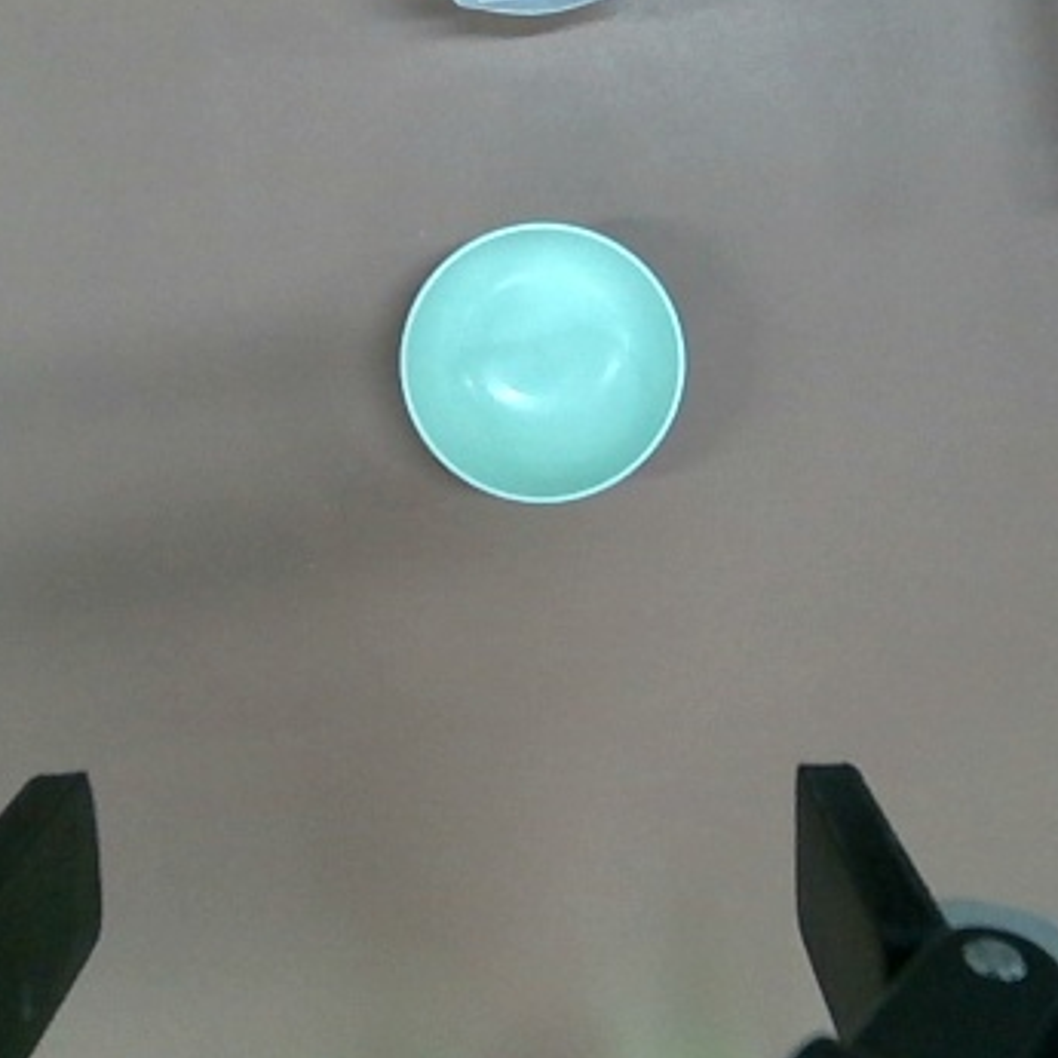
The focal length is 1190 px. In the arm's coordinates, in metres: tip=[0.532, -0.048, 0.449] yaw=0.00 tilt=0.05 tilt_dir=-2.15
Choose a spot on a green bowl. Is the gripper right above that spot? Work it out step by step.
Green bowl: pixel (541, 338)
Going straight down, the gripper lands at: (521, 335)
Gap right in the image ≈ 0.009 m
Gap up in the image ≈ -0.002 m
Image right, in the arm's axes = (cos(yaw), sin(yaw)) = (cos(0.00), sin(0.00)) = (1.000, 0.000)
Image up, in the arm's axes = (-sin(yaw), cos(yaw)) = (0.000, 1.000)
Move = gap right · image right + gap up · image up = 0.009 · (1.000, 0.000) + (-0.002) · (0.000, 1.000) = (0.009, -0.002) m
Goal = tip + move = (0.532, -0.048) + (0.009, -0.002) = (0.541, -0.050) m
Distance to move = √(0.009² + (-0.002)²) = 0.009 m
Lined up (within 0.02 m)? 0.009 < 0.02, so yes
